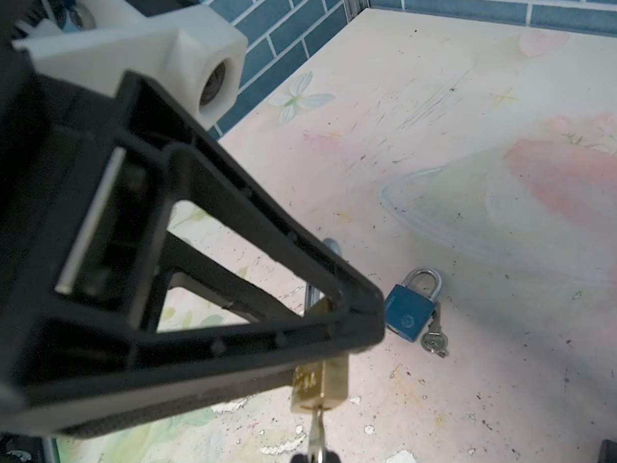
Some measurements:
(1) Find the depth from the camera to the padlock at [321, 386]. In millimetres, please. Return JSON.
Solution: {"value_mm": 88}
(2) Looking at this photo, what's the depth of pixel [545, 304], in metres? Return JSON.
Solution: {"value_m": 0.257}
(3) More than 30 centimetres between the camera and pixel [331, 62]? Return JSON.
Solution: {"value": true}
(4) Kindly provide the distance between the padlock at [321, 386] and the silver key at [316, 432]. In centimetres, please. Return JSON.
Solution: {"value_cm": 1.5}
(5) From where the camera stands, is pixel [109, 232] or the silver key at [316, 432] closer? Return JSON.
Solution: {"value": "pixel [109, 232]"}
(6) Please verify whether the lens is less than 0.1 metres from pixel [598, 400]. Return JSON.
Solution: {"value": false}
